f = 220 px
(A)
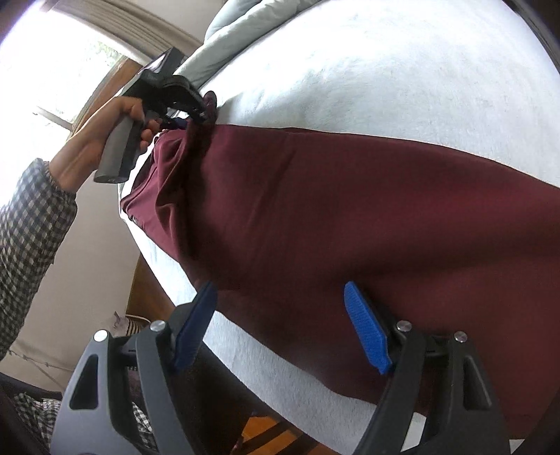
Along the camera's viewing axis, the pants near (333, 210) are 6in out.
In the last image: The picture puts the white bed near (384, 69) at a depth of 7in.
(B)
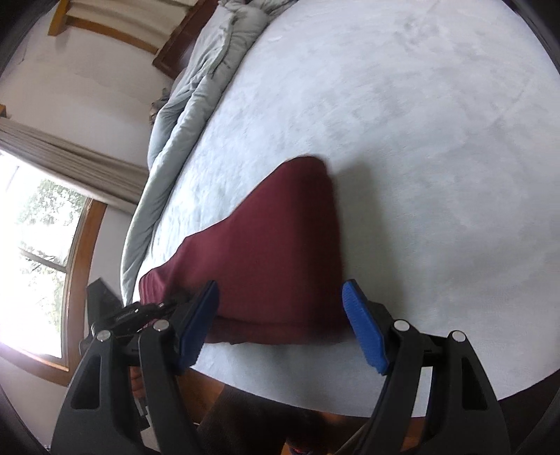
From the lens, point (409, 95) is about 7in away.
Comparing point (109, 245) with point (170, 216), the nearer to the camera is point (170, 216).
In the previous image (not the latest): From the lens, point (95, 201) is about 42in away.
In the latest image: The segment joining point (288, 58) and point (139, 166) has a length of 59in.
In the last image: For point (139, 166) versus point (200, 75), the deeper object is point (139, 166).
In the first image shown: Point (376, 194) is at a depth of 5in.
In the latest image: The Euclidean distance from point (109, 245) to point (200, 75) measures 53in.
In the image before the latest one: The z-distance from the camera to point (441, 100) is 5in.
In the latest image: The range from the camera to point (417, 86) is 6in.
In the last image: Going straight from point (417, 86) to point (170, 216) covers 33in.
